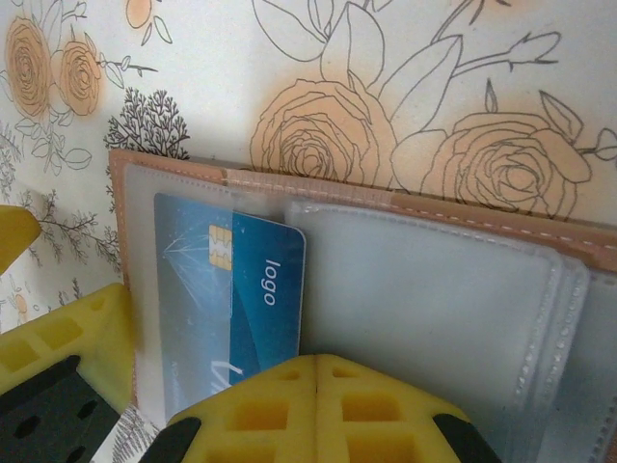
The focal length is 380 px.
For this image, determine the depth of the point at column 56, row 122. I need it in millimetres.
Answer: Roughly 153 millimeters
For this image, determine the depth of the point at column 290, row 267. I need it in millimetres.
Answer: Roughly 92 millimeters
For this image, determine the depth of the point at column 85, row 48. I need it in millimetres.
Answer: Roughly 133 millimeters
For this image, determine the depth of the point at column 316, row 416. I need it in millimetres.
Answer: Roughly 64 millimeters
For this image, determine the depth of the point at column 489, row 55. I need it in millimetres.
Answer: Roughly 68 millimeters
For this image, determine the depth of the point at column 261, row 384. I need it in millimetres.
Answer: Roughly 75 millimeters
